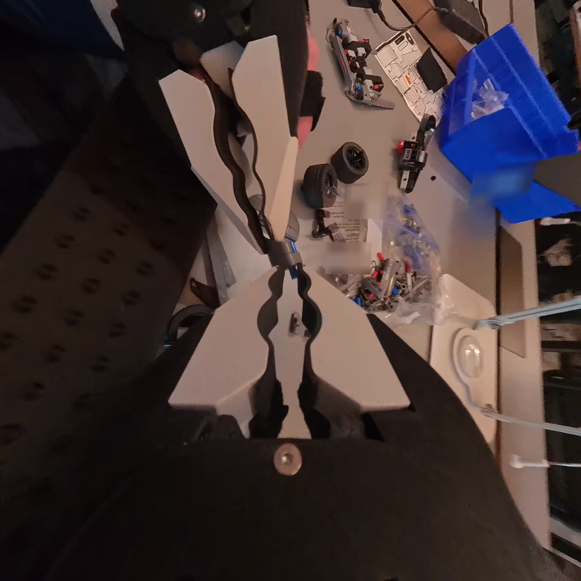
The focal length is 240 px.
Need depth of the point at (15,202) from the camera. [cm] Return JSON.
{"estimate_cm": 22.8}
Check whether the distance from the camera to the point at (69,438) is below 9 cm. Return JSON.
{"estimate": false}
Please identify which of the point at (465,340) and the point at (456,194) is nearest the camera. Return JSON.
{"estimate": "point at (465,340)"}
